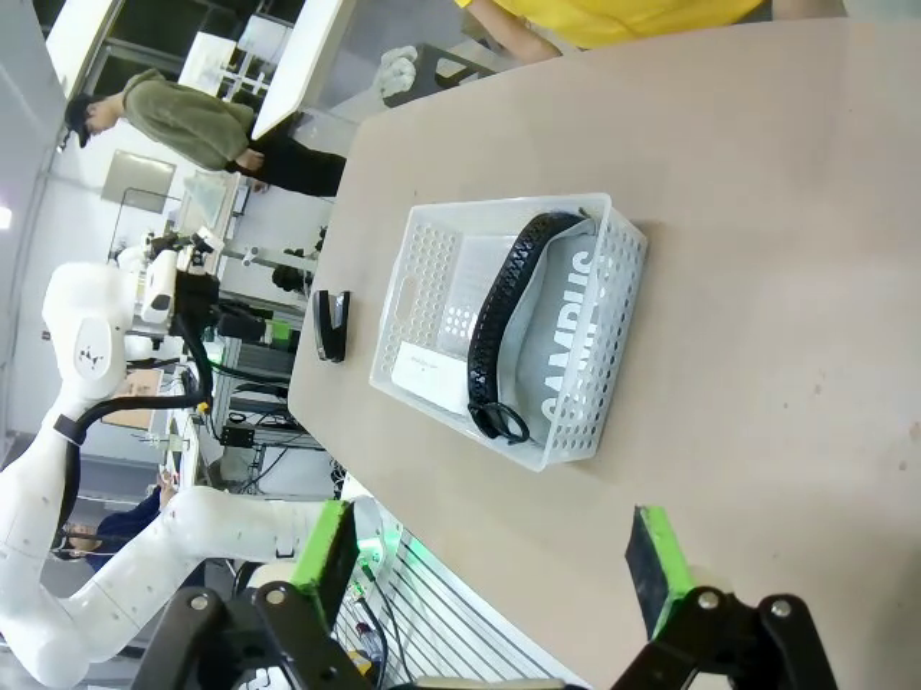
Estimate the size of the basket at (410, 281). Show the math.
Physical size ≈ 21.1 cm
Edge pixels: (474, 439), (538, 197)
Apparent size = √((538 − 474)² + (439 − 197)²) = 250 px
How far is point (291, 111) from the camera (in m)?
1.470
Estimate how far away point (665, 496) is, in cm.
36.5
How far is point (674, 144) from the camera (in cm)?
39.8
